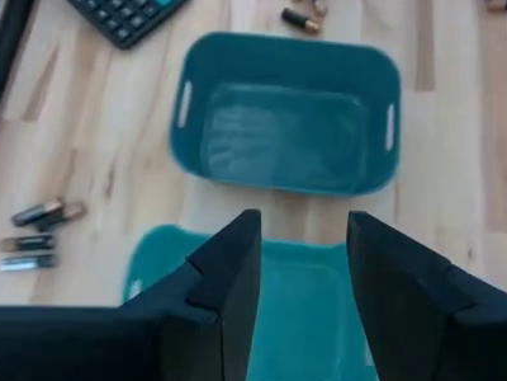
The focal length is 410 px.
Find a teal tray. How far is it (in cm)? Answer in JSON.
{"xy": [285, 114], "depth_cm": 45.2}
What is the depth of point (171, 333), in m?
0.039
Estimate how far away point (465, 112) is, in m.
0.457
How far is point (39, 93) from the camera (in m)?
0.465
